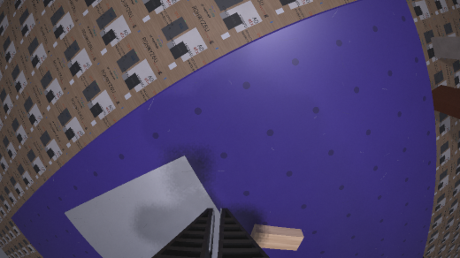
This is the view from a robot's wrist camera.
Please report the left/right offset of the block @ x=277, y=237 from the gripper. Reply in plain English.
Taken left-right from the claw, the block @ x=277, y=237 is located 0.070m to the right.
Am I closer to the spot at x=287, y=92 or to the spot at x=70, y=211? Reply in plain English.
Of the spot at x=287, y=92 and the spot at x=70, y=211, the fingers are closer to the spot at x=287, y=92.
Does the TCP fall short of the block @ x=277, y=237 after 0.2m along its heading? True or false?
false
